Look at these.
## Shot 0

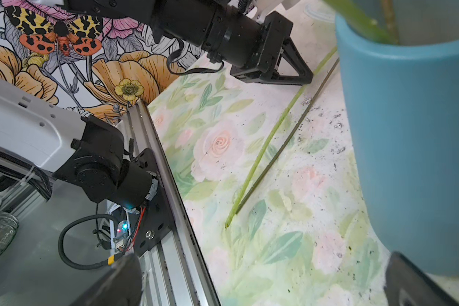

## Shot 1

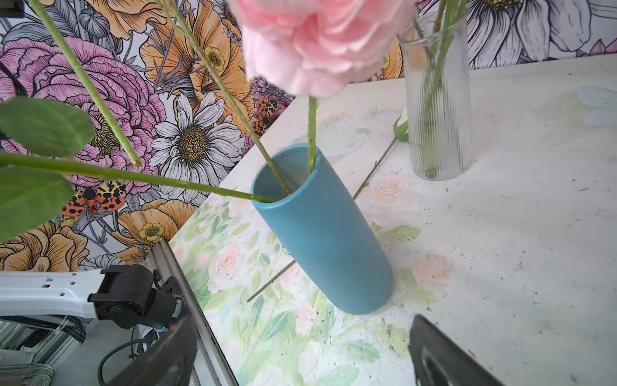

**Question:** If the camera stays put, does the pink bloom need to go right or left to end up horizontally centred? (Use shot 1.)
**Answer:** Right.

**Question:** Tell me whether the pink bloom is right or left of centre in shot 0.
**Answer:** Right.

